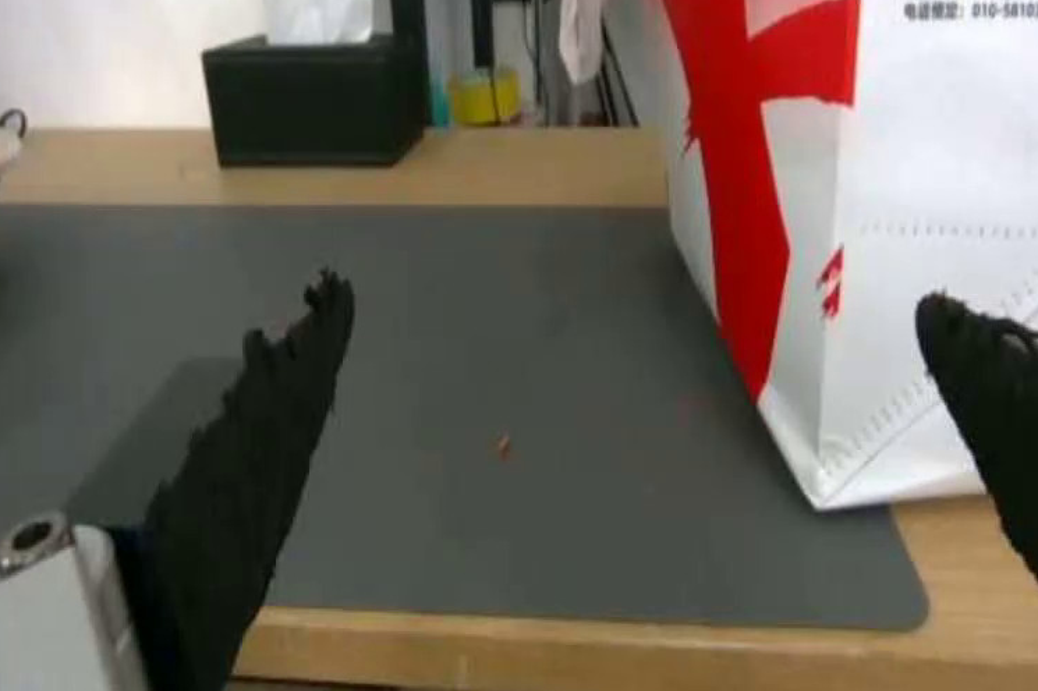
**How big is the black tissue box at x=323, y=105 along its longest side in inches?**
Somewhere around 9.0 inches.

**If you measured from the camera, would the bag at x=932, y=38 or the black tissue box at x=323, y=105 be closer?**
It's the bag.

